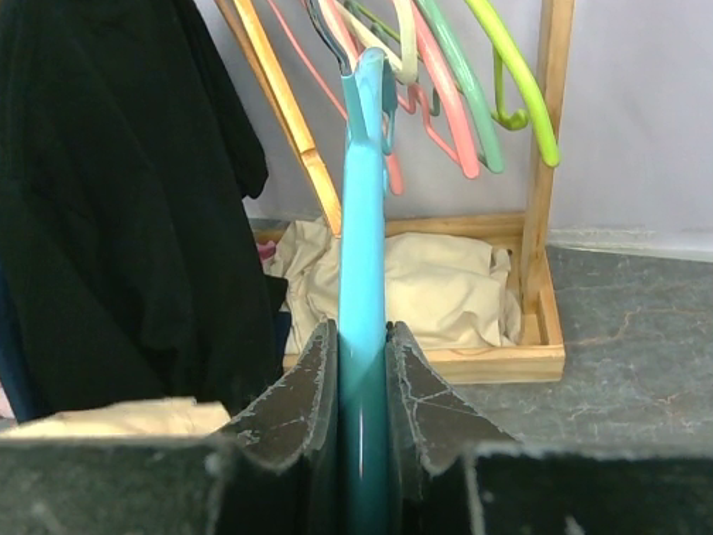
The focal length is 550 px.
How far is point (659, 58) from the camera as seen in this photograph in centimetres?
57.3

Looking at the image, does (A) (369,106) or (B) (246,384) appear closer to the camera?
(A) (369,106)

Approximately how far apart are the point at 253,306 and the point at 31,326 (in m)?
0.210

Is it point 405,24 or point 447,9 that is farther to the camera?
point 447,9

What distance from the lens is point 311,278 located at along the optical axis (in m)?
0.720

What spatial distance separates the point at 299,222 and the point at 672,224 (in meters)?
0.509

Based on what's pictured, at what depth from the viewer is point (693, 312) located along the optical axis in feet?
2.160

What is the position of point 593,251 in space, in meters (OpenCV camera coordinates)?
(0.327, -0.022, 0.750)

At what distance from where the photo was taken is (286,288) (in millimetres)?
729

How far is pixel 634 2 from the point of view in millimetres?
540

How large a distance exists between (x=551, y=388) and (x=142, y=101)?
20.21 inches

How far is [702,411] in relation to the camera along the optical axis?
576 millimetres

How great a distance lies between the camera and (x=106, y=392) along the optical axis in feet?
1.315

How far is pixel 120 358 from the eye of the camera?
40.7cm

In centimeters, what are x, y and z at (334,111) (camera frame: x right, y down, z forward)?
(-2.8, -20.0, 71.3)

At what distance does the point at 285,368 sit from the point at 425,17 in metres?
0.435

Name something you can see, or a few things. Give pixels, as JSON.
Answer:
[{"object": "blue hanger", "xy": [367, 218]}]

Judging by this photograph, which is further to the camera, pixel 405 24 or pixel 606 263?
pixel 606 263
